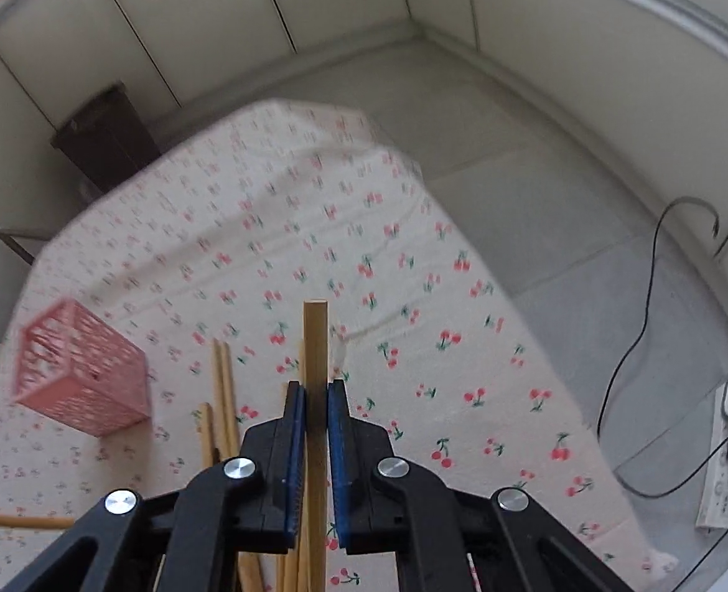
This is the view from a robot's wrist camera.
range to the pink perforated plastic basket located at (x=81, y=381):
19.8 centimetres
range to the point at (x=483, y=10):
67.7 centimetres
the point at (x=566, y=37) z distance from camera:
50.3 centimetres
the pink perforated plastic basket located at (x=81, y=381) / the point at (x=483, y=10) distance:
98.4 centimetres
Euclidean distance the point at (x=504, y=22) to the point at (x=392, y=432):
84.6 centimetres
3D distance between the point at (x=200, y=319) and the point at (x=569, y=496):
31.2 centimetres
